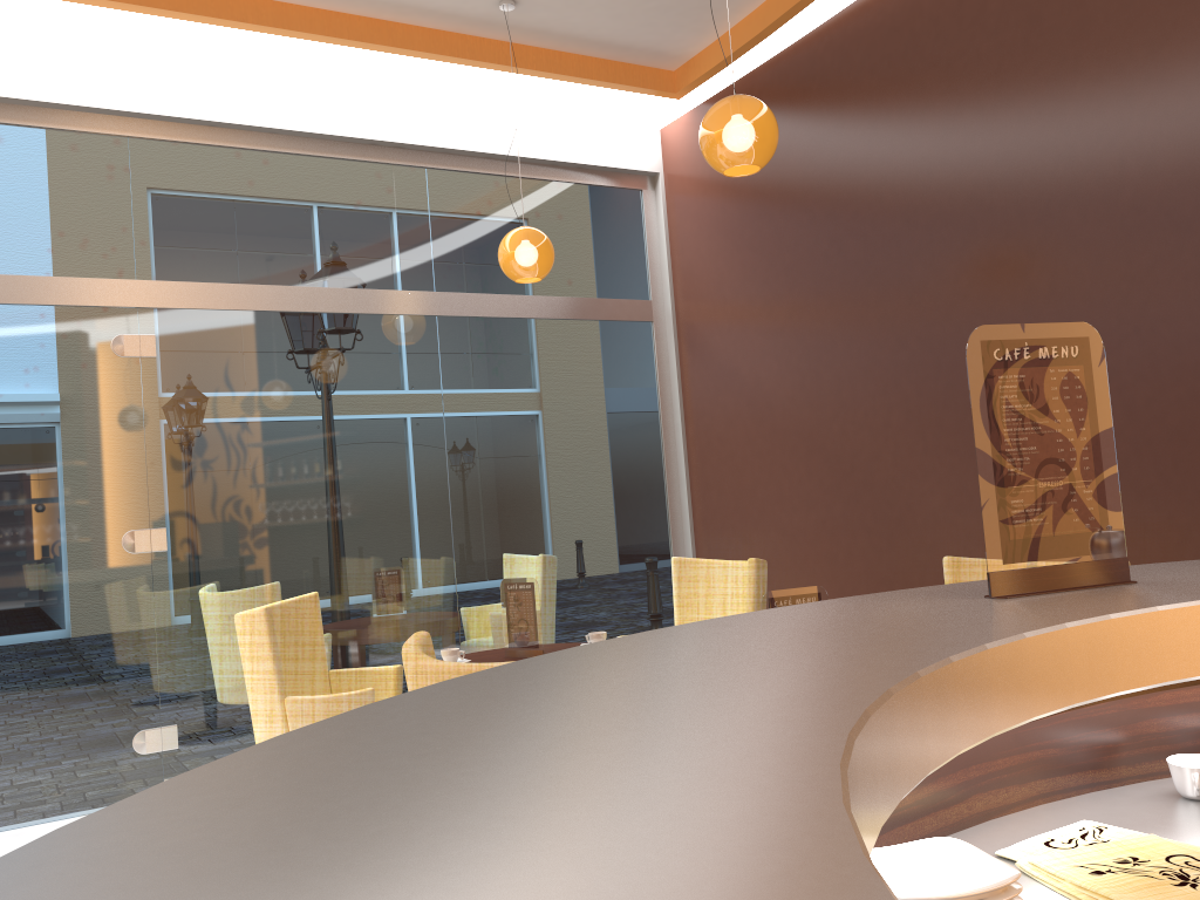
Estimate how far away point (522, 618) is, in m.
4.38
